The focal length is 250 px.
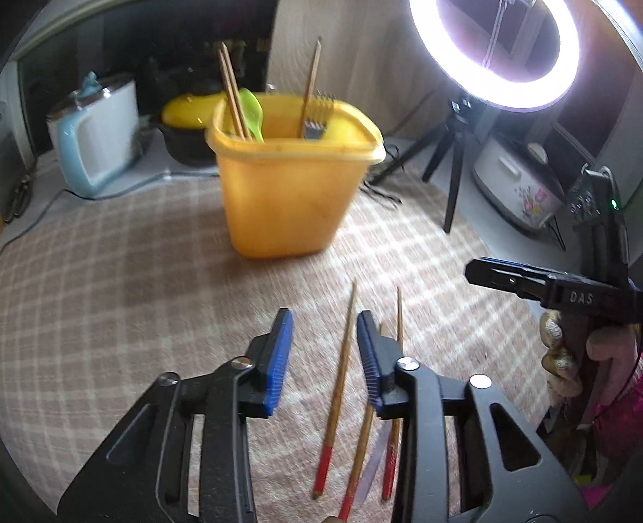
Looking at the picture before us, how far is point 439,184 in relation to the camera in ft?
1.537

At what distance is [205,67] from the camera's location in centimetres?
36.3

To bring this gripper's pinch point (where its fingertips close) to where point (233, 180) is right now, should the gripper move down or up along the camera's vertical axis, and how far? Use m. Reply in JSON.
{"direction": "up", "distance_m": 0.090}

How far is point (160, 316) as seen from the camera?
0.195 meters

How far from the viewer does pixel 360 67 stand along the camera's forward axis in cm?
39.8

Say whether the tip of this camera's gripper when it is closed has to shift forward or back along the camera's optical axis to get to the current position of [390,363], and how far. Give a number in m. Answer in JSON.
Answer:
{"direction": "back", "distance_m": 0.054}

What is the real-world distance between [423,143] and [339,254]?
21.4 centimetres

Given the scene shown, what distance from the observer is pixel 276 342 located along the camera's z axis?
0.287 feet

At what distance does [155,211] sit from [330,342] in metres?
0.268

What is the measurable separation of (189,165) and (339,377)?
0.357 metres

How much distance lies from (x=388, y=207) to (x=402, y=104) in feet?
1.107

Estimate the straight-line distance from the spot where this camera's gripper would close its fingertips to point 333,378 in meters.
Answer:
0.104

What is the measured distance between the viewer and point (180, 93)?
0.384 meters

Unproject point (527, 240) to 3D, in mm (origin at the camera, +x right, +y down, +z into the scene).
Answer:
(501, -34, 453)

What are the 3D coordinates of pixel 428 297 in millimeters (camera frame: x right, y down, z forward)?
(128, 52, 280)

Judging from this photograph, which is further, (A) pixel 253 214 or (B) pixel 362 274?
(B) pixel 362 274

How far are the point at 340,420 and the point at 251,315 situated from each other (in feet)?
0.415

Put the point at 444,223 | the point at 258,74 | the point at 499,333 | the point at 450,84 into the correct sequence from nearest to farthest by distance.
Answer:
the point at 499,333 < the point at 444,223 < the point at 258,74 < the point at 450,84

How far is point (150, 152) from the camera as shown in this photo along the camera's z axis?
1.104 ft

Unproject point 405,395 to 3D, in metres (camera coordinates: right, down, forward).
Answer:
(0.026, 0.043, 0.065)

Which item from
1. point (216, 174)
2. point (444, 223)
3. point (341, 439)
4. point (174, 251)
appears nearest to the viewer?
point (341, 439)

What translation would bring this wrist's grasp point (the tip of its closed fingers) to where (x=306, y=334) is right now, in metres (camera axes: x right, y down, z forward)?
(-0.015, 0.040, 0.092)

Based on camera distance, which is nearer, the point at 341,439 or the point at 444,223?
the point at 341,439

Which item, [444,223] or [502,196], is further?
[502,196]

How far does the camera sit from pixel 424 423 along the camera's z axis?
0.048 m

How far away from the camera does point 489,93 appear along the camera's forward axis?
22.3 centimetres

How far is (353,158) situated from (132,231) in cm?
26.8
